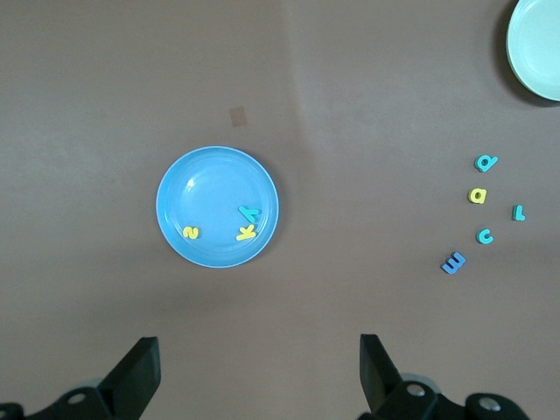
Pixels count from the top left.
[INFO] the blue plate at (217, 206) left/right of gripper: left
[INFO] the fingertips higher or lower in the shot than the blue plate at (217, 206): lower
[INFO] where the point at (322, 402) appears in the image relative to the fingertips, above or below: below
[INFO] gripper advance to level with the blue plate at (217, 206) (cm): 40.9
